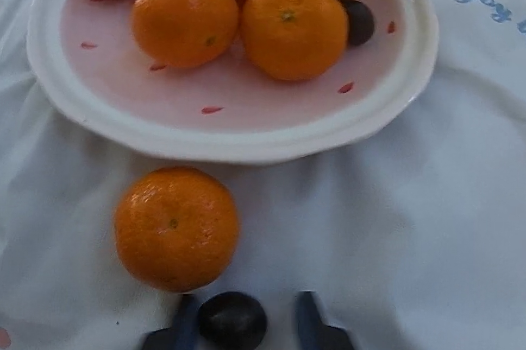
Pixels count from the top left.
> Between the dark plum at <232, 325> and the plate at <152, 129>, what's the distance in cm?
7.3
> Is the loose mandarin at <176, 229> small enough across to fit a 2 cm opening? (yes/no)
No.
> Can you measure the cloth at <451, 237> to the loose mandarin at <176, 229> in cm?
10.3
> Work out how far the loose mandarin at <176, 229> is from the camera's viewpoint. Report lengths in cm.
10.2
